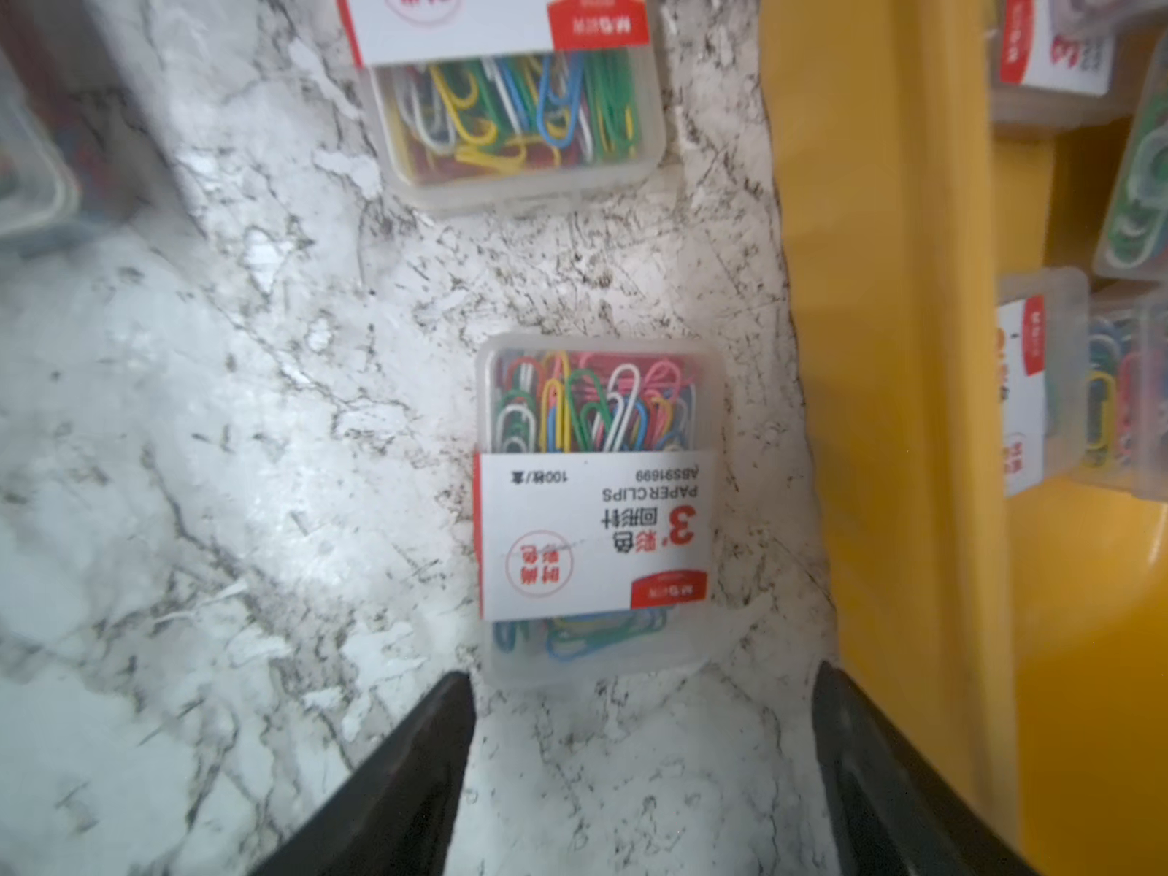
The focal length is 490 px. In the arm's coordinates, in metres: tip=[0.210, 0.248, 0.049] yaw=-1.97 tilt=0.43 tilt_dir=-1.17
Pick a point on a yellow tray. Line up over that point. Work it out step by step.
Yellow tray: pixel (1109, 652)
Where the gripper would land: (623, 646)
Error right in the picture: about 0.177 m
Error up in the picture: about -0.035 m
Picture right, in the arm's axes = (cos(yaw), sin(yaw)) = (cos(-1.97), sin(-1.97)) = (-0.389, -0.921)
Picture up, in the arm's axes = (-sin(yaw), cos(yaw)) = (0.921, -0.389)
Move = error right * picture right + error up * picture up = 0.177 * (-0.389, -0.921) + (-0.035) * (0.921, -0.389) = (-0.101, -0.149) m
Goal = tip + move = (0.210, 0.248) + (-0.101, -0.149) = (0.109, 0.099) m
Distance to move = sqrt((-0.101)^2 + (-0.149)^2) = 0.180 m
Lined up to begin with (within 0.02 m)? 0.180 >= 0.02, so no
